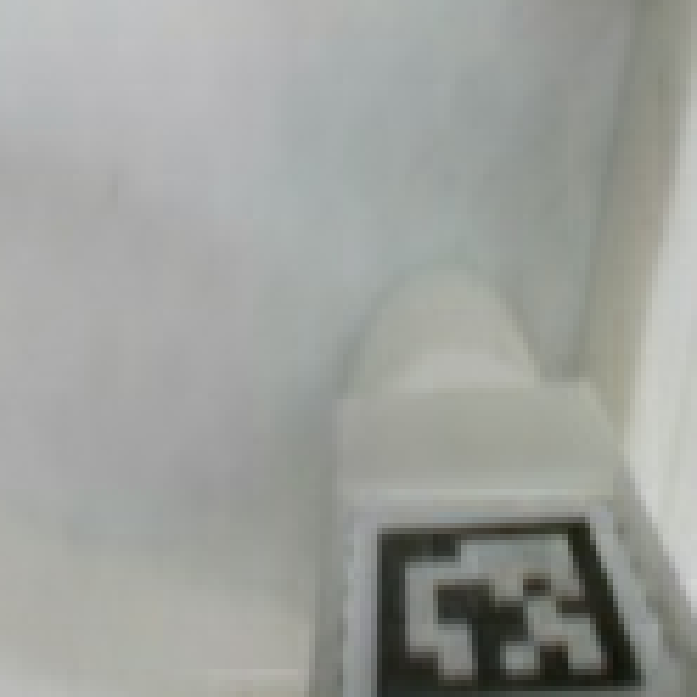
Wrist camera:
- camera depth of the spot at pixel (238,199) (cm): 13.6
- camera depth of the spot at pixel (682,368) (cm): 11.2
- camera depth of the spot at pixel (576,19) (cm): 13.1
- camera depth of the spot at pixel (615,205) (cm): 13.0
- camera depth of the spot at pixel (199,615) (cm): 14.0
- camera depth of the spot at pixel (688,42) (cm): 11.1
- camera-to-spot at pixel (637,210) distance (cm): 12.0
